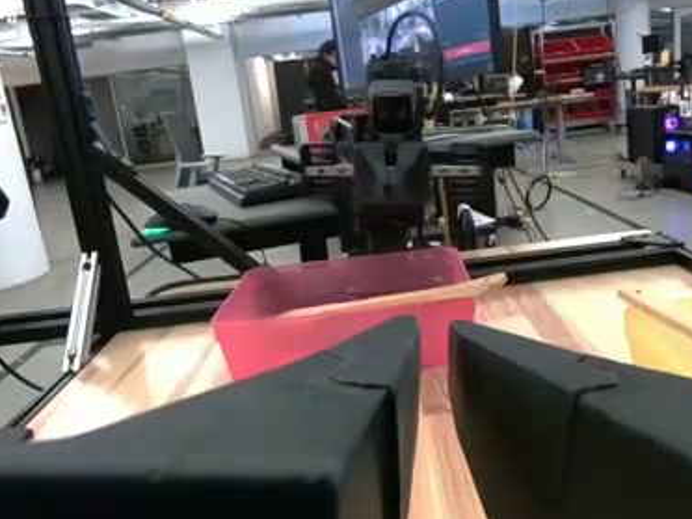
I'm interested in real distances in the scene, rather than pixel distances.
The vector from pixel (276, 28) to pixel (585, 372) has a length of 529.7 centimeters.
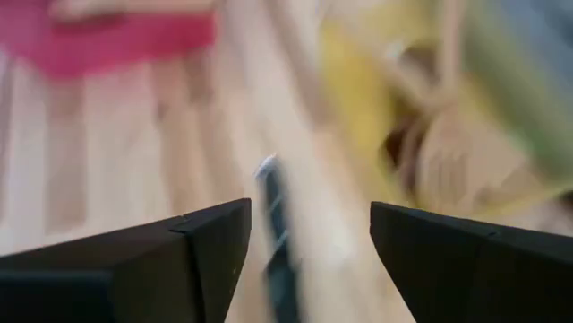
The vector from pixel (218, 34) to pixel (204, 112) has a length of 13.4 centimeters.
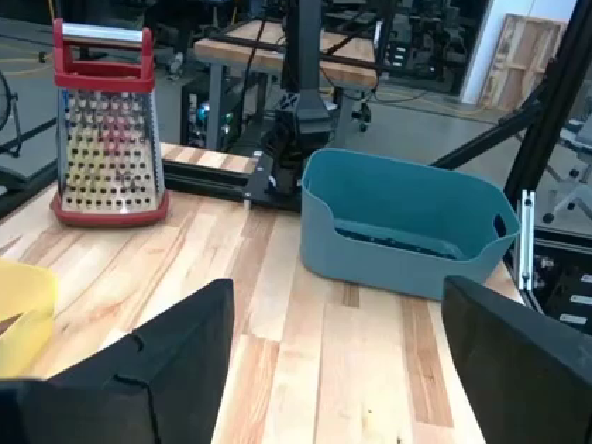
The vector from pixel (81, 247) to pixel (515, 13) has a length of 501.0 centimeters.
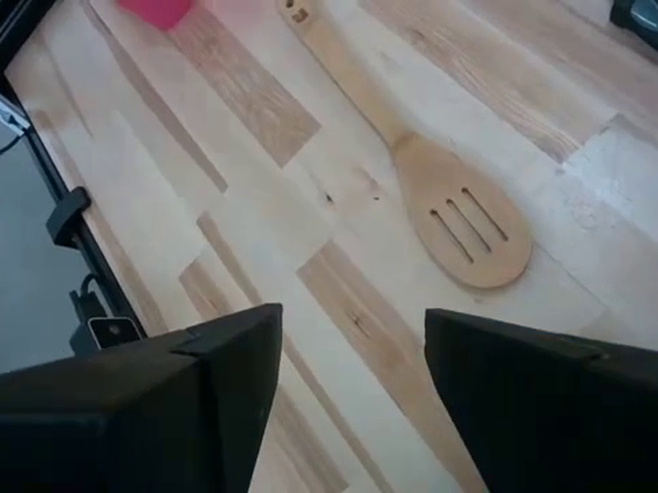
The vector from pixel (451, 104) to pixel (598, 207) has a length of 11.5 centimeters.
